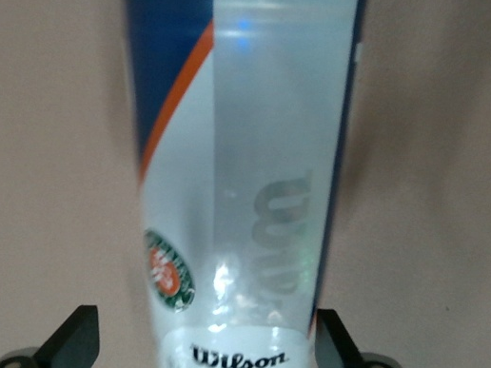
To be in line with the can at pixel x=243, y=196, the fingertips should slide 1.4cm to the right.
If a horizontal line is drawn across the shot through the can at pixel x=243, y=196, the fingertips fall below it.
